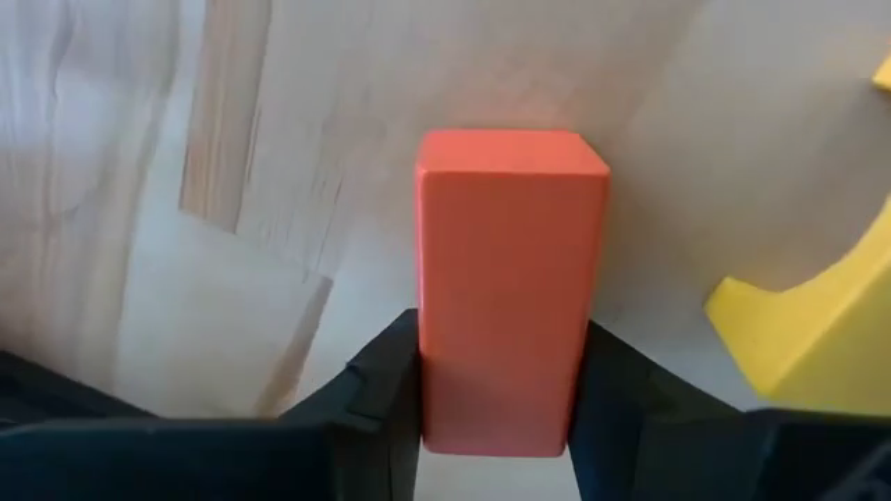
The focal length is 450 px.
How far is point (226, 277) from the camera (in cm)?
12.2
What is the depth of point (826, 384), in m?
0.078
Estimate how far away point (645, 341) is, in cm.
11.1
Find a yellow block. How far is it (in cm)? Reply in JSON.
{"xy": [805, 334], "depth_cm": 7.7}
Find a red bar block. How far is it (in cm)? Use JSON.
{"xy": [511, 183], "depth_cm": 6.9}
